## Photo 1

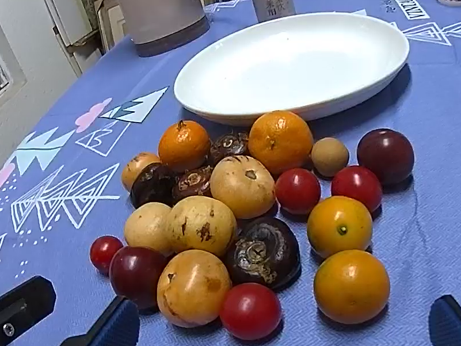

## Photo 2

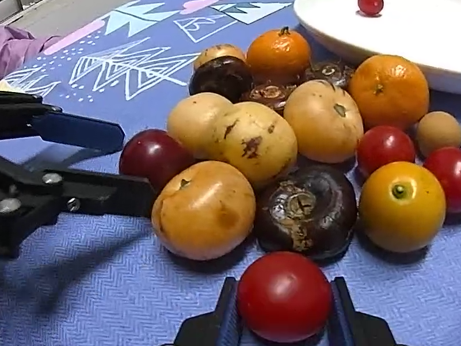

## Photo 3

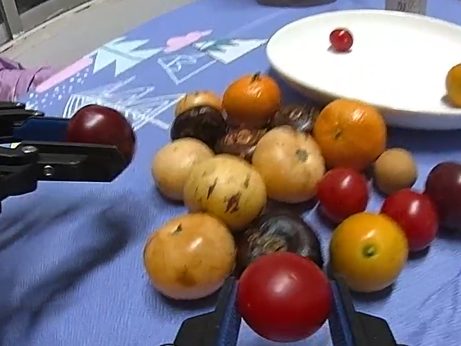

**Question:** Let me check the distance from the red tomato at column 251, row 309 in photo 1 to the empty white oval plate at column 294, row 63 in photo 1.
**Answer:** about 318 mm

